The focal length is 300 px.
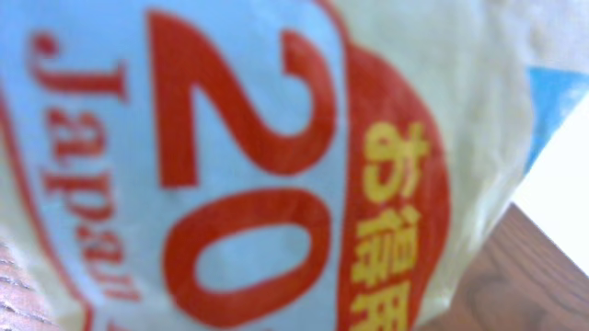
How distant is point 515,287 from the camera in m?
0.247

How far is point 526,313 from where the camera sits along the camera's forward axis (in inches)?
9.92

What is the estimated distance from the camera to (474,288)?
0.729 ft

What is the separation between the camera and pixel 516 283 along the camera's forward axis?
0.812ft

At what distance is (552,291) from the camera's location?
0.891ft

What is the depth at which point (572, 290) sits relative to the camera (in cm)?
28.6

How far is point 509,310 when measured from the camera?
0.241 metres

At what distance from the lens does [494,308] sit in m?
0.232
